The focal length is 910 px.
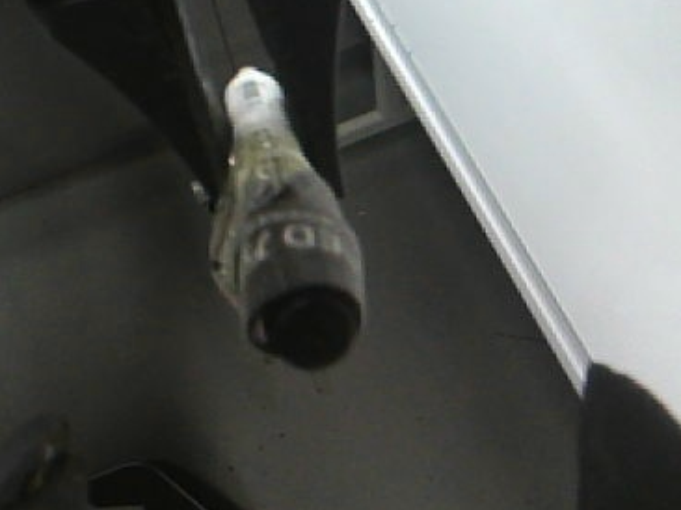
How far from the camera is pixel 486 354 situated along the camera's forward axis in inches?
44.52

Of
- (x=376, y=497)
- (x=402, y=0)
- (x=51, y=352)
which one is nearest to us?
(x=402, y=0)

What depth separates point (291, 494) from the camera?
107.8cm

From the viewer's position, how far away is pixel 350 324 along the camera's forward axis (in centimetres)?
14.9

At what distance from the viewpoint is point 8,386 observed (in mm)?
1188

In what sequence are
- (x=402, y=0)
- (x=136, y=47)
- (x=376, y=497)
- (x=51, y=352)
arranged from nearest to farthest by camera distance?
(x=136, y=47)
(x=402, y=0)
(x=376, y=497)
(x=51, y=352)

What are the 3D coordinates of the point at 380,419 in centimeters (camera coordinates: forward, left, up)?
(111.0, -4.8, -19.8)

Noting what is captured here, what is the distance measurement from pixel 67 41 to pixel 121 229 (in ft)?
3.757

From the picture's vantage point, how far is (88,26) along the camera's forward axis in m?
0.168

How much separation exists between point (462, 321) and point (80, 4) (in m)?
1.022

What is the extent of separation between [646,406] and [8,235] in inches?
50.69

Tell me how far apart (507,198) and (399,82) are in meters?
0.110

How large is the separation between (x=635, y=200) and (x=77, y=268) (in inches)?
38.83

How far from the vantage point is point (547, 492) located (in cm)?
104.1

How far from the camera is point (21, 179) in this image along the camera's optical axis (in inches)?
51.49

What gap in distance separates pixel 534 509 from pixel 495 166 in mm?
652

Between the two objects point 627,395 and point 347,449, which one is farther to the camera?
point 347,449

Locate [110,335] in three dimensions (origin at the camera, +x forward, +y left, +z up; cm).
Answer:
(121.2, 30.4, -10.7)

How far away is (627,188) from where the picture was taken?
0.414 metres

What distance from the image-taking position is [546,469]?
3.457 ft

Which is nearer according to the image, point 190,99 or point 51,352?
point 190,99

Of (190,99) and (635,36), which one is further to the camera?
(635,36)

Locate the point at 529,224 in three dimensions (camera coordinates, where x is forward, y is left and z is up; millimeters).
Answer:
(468, -96, 16)
